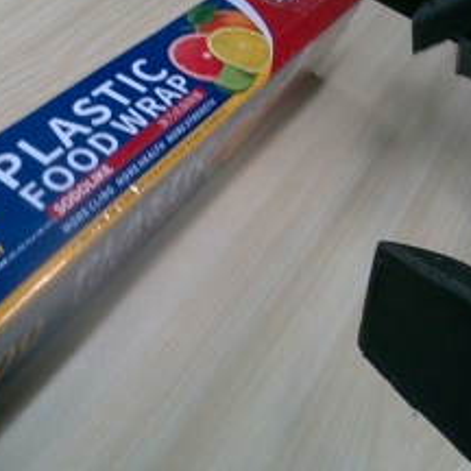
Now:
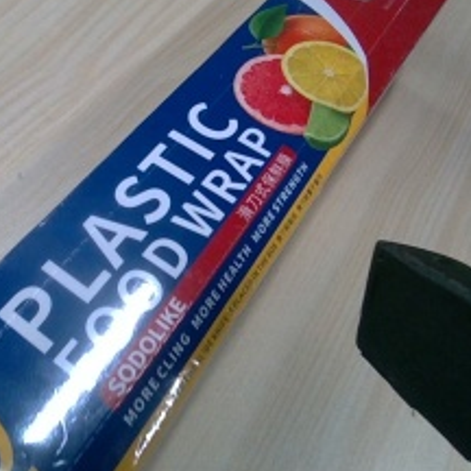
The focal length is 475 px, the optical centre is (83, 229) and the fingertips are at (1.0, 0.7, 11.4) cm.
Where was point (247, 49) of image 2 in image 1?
[182, 29]
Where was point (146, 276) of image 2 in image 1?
[88, 153]
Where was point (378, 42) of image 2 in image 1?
[283, 31]
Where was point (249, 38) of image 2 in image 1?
[185, 23]
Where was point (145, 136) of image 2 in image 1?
[99, 76]
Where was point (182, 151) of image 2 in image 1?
[124, 86]
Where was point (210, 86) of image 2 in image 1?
[151, 49]
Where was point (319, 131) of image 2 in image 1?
[227, 81]
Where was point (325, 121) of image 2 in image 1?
[234, 76]
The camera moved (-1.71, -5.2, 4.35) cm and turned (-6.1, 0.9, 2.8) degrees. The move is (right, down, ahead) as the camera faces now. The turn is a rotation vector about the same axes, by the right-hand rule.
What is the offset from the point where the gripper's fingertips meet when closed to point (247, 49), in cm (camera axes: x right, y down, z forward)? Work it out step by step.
Match in image 1: (182, 29)
Lens distortion: small
With the camera's turn undone = (182, 29) rotated by (6.1, -0.9, -2.8) degrees = (168, -38)
Disparity in y = -38 − 49 = -87 px
Pixels from centre = -38 − 229 = -267 px
Depth = (focal length × move down − pixels from centre × move ahead) ÷ disparity = (475 × (-5.2) − (-267) × 4.35) ÷ (-87) = (-2470 − (-1161.45)) ÷ (-87) = -1308.55 ÷ (-87) = 15.0 cm
Right of the camera = (x − centre x) × depth ÷ focal length = (247 − 83) × 15.0 ÷ 475 = 5.2 cm
Down from the camera = (y − centre y) × depth ÷ focal length = (49 − 229) × 15.0 ÷ 475 = -5.7 cm
From the fingertips = (right, down, depth) − fingertips = (5.2, -5.7, 15.0) − (1.0, 0.7, 11.4) = (4.2, -6.4, 3.6) cm
Is that point where the fingertips would close? no
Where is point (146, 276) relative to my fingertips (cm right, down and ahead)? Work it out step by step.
Match in image 1: (88, 153)
Lens distortion: small
With the camera's turn undone = (88, 153) rotated by (6.1, -0.9, -2.8) degrees = (76, 100)
Disparity in y = 100 − 276 = -176 px
Pixels from centre = 100 − 229 = -129 px
Depth = (focal length × move down − pixels from centre × move ahead) ÷ disparity = (475 × (-5.2) − (-129) × 4.35) ÷ (-176) = (-2470 − (-561.15)) ÷ (-176) = -1908.85 ÷ (-176) = 10.8 cm
Right of the camera = (x − centre x) × depth ÷ focal length = (146 − 83) × 10.8 ÷ 475 = 1.4 cm
Down from the camera = (y − centre y) × depth ÷ focal length = (276 − 229) × 10.8 ÷ 475 = 1.1 cm
From the fingertips = (right, down, depth) − fingertips = (1.4, 1.1, 10.8) − (1.0, 0.7, 11.4) = (0.4, 0.4, -0.6) cm
Is that point where the fingertips would close? yes
